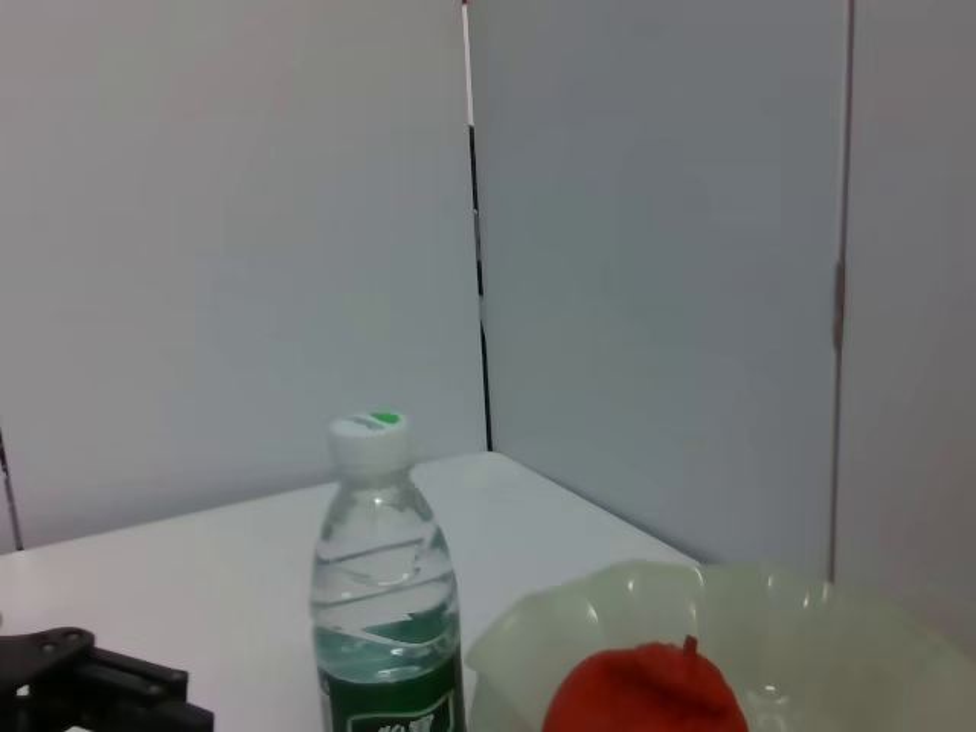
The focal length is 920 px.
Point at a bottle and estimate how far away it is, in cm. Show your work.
Position in the image: (385, 587)
Edges: (312, 577), (451, 570)
Span in pixels = √((451 − 312)² + (577 − 570)²) = 139 px
Actual span ≈ 5.5 cm
Depth = focal length × actual span / span in pixels = 920 × 5.5 / 139 = 36.4 cm
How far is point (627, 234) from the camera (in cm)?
64.2
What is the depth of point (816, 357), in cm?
51.3
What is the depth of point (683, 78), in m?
0.571
